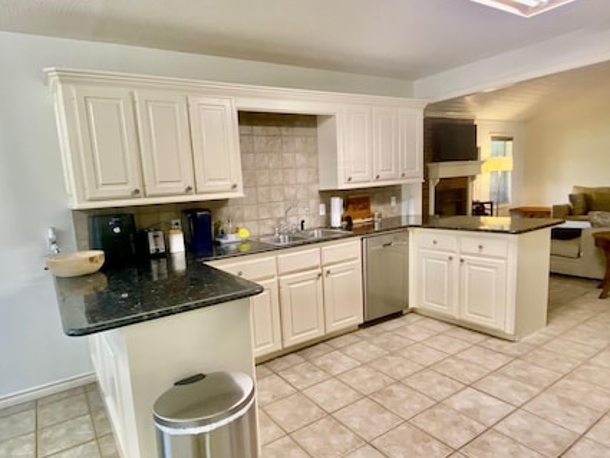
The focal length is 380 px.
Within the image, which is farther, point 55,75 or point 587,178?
point 587,178

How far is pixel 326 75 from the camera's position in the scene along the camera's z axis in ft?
12.5

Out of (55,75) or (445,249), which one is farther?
(445,249)

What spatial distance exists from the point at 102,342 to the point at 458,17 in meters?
3.09

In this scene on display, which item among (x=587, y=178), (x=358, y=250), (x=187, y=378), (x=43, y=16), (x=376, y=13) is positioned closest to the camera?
(x=187, y=378)

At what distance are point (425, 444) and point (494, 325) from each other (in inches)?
64.9

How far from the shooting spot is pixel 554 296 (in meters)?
4.49

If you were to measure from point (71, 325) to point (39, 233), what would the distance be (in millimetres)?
1535

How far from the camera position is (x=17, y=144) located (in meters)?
2.34

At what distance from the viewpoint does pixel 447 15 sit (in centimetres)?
276

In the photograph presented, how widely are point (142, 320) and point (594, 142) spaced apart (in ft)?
28.4

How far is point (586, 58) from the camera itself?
333 cm

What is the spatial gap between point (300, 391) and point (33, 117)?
2564mm

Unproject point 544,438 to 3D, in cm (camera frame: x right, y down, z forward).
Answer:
(124, 111, 213)

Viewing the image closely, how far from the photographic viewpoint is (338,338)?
347 centimetres

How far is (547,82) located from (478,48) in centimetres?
297

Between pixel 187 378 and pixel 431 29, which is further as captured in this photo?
pixel 431 29

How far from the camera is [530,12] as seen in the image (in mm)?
2706

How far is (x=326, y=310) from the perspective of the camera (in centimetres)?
332

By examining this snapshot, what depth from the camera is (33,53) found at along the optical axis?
2358 millimetres

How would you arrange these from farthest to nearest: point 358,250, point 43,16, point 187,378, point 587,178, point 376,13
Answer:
point 587,178 > point 358,250 > point 376,13 > point 43,16 > point 187,378

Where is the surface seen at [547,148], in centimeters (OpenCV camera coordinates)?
(461, -152, 808)

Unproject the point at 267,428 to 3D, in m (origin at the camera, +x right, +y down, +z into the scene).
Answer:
(-0.23, 1.17, 2.18)
